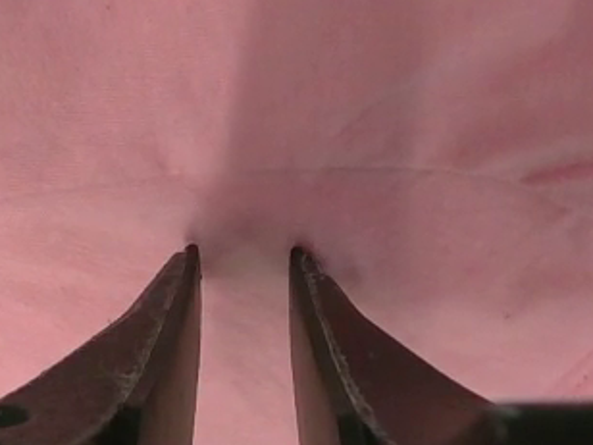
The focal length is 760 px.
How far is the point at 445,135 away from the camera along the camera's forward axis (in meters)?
0.140

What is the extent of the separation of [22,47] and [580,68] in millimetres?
99

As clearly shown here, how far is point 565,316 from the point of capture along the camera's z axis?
0.158 meters

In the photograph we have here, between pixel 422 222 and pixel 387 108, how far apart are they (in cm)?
2.5

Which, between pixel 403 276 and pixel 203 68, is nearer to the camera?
pixel 203 68

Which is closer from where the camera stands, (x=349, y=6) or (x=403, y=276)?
(x=349, y=6)

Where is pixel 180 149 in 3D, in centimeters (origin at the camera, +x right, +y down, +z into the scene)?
(-2.2, -1.4, 14.0)

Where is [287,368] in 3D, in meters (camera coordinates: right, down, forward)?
(-0.002, 0.032, 0.167)

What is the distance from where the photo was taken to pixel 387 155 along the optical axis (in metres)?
0.143

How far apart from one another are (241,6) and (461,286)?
0.070m

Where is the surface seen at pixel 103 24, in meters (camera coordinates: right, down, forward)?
(-0.034, -0.035, 0.130)

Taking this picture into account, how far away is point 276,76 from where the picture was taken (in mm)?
134

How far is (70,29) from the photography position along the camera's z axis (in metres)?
0.130

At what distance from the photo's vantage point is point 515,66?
13.4 centimetres

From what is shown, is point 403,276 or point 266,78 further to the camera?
point 403,276

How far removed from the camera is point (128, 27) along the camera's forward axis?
5.12 inches

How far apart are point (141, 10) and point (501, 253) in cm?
8.3

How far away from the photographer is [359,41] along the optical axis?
0.432 ft

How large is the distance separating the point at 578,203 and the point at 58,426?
0.361 ft

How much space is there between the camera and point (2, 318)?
158 mm

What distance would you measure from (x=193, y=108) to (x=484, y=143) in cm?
5.4
